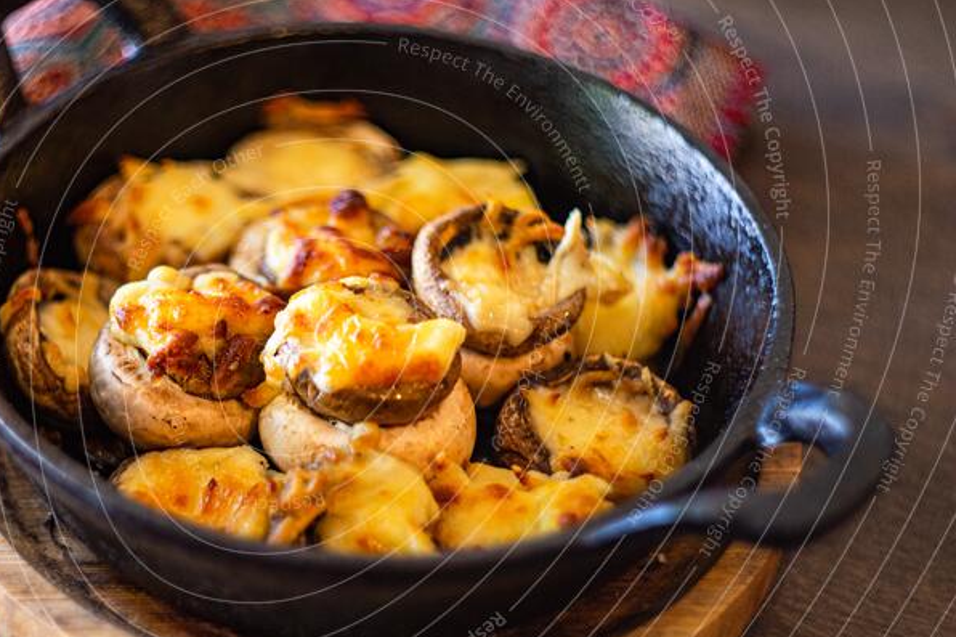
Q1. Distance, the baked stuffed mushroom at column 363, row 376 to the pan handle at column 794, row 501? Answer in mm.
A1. The distance is about 90 mm.

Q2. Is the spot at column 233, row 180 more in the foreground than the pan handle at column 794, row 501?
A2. no

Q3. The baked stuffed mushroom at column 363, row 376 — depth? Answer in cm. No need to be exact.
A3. It's about 41 cm away.

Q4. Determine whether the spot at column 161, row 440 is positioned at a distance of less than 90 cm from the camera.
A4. yes

